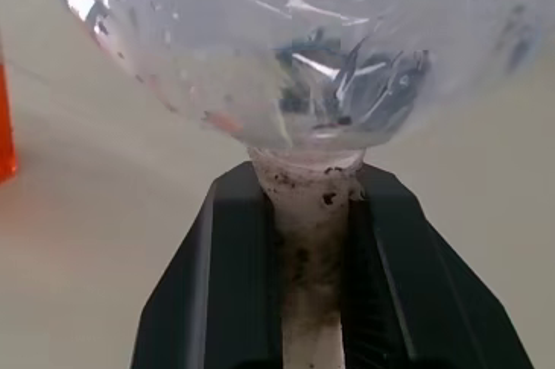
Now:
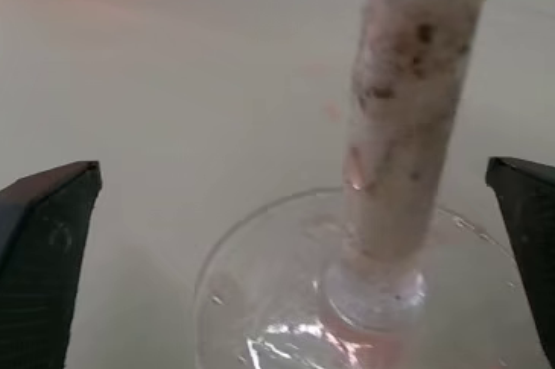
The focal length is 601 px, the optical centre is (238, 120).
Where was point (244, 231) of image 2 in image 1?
out of view
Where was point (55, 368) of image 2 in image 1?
on the gripper
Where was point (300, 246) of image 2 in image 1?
out of view
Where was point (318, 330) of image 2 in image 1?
out of view
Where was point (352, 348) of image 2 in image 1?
out of view
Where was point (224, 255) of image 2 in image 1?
out of view
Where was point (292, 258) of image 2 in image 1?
out of view
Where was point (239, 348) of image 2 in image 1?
out of view
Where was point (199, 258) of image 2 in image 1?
out of view
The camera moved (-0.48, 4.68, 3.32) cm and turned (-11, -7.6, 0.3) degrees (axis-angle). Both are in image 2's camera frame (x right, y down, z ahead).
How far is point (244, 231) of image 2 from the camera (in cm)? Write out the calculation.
Same point in image 1: out of view, so can't triangulate
Depth by eye ≈ 12.5 cm
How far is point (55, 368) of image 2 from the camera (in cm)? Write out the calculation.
Same point in image 1: it moves with the camera, so can't triangulate
Depth by eye ≈ 7.5 cm
